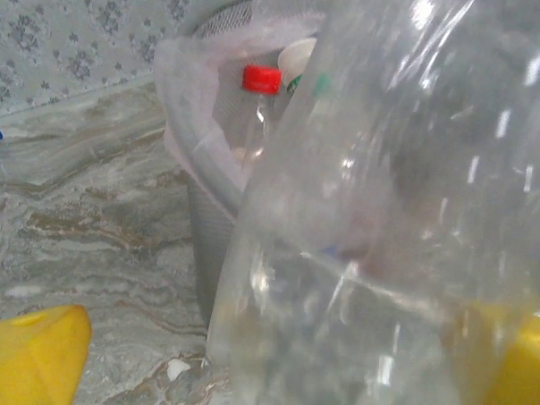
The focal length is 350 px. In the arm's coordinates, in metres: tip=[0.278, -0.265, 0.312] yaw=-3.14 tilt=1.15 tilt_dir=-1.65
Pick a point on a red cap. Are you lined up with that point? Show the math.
Red cap: at (260, 78)
Going straight down, the gripper lands: below the picture
Error right in the picture ~ 0.007 m
Error up in the picture ~ 0.204 m
Picture right, in the arm's axes = (cos(yaw), sin(yaw)) = (cos(-3.14), sin(-3.14)) = (-1.000, -0.002)
Picture up, in the arm's axes = (-sin(yaw), cos(yaw)) = (0.002, -1.000)
Move = error right * picture right + error up * picture up = 0.007 * (-1.000, -0.002) + 0.204 * (0.002, -1.000) = (-0.007, -0.204) m
New position = tip + move = (0.278, -0.265) + (-0.007, -0.204) = (0.271, -0.469) m
Distance to move = sqrt((-0.007)**2 + (-0.204)**2) = 0.204 m
Lined up (within 0.02 m)? 0.204 >= 0.02, so no
